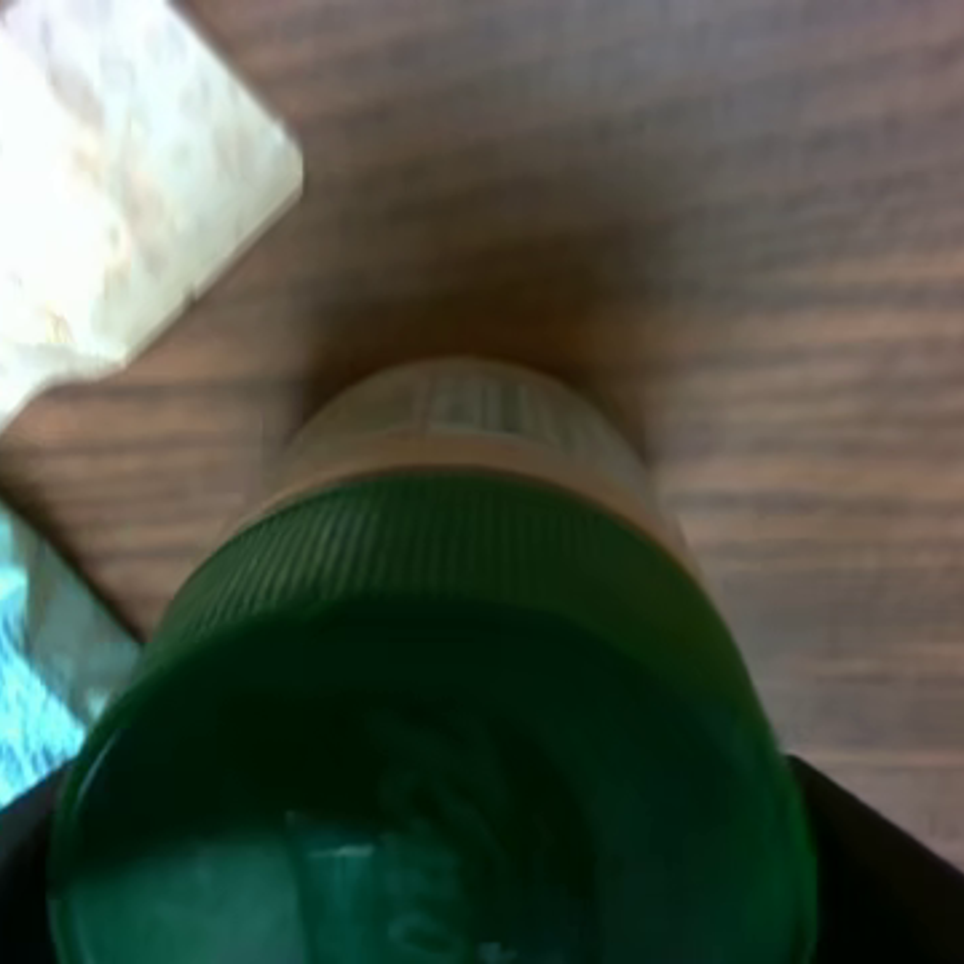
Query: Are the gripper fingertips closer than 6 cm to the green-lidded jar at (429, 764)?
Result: Yes
